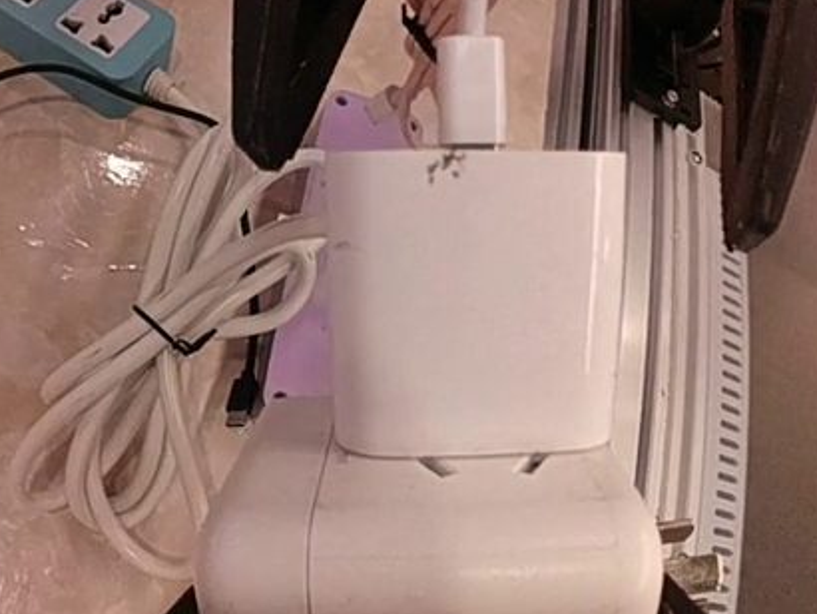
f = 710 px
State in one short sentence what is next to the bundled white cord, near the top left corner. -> A blue power strip with a white socket face is next to the cord.
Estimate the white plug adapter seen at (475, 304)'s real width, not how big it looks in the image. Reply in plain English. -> 1.5 inches
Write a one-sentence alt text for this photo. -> A white charger with a cable in its top is plugged into a larger white block, with a bundled white cord lying to the left.
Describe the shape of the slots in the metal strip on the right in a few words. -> Short, narrow and elongated
